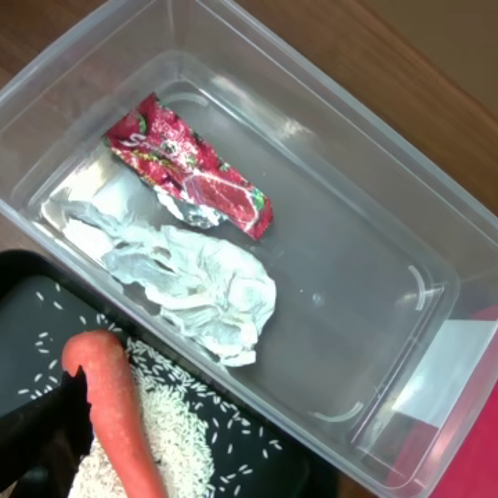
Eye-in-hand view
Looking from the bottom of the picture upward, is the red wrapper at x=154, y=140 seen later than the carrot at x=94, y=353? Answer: yes
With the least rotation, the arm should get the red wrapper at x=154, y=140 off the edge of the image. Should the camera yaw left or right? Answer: right
